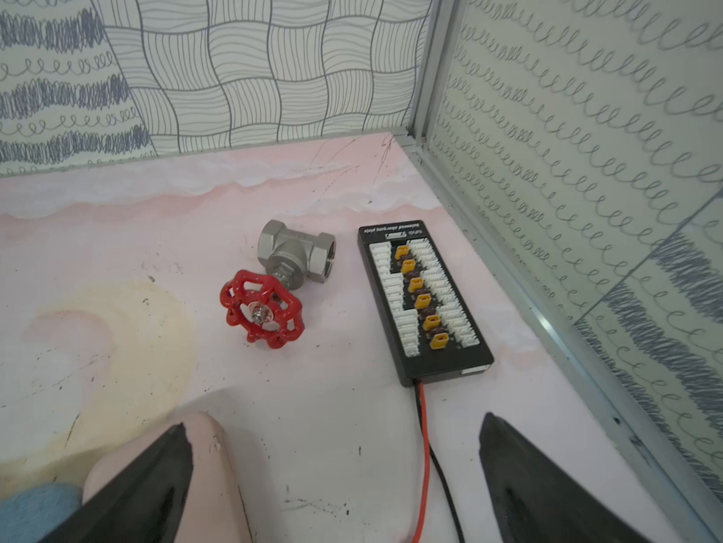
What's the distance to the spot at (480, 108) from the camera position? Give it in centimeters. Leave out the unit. 39.8
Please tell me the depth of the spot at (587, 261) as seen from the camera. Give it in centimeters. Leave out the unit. 31.4
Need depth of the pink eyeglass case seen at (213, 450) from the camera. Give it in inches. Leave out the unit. 6.6
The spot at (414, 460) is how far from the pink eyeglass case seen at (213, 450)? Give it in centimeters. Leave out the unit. 12.5
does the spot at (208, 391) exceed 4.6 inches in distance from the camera yes
